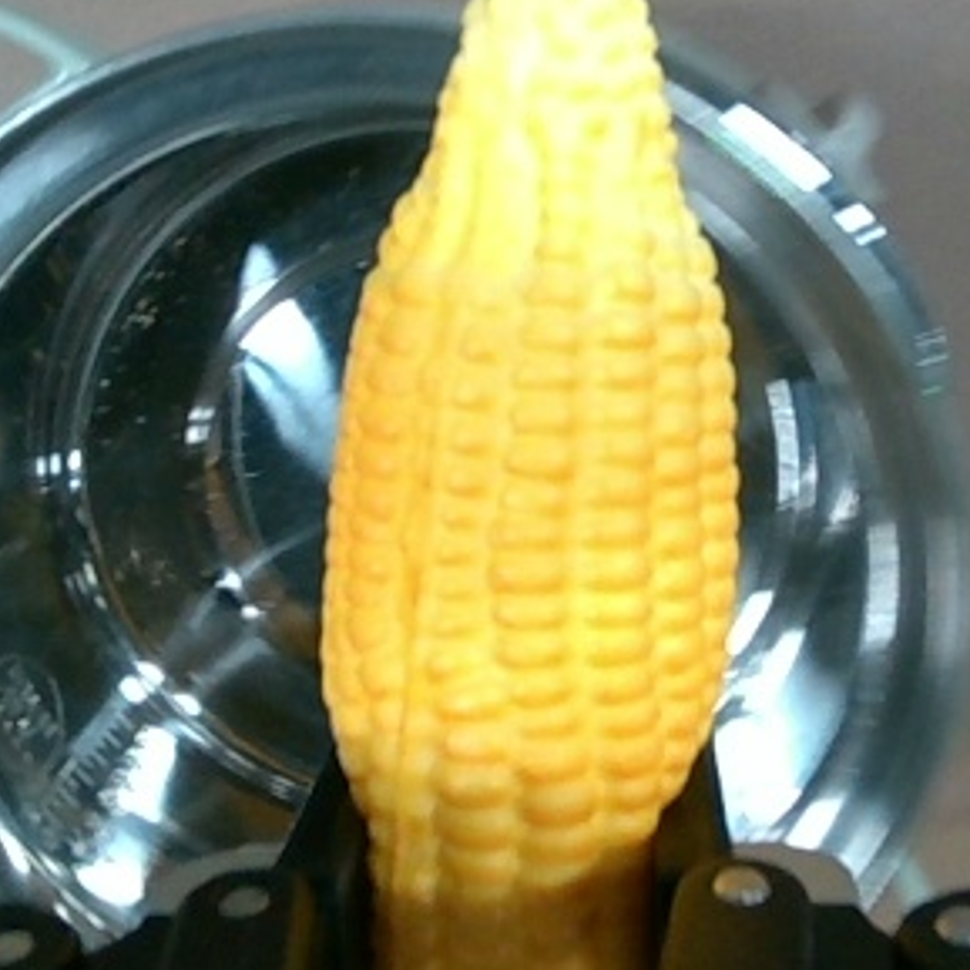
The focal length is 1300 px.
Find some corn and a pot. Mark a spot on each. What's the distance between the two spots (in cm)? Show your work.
Corn: at (531, 501), depth ≈ 13.7 cm
Pot: at (72, 417), depth ≈ 32.1 cm
Offset across the image ≈ 12.6 cm
Depth offset = 32.1 − 13.7 = 18.4 cm
Distance = √(offset across the image² + depth offset²) = √(12.6² + 18.4²) = 22.3 cm
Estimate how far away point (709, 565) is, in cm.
14.5
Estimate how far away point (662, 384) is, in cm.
14.0
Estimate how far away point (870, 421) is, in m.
0.257
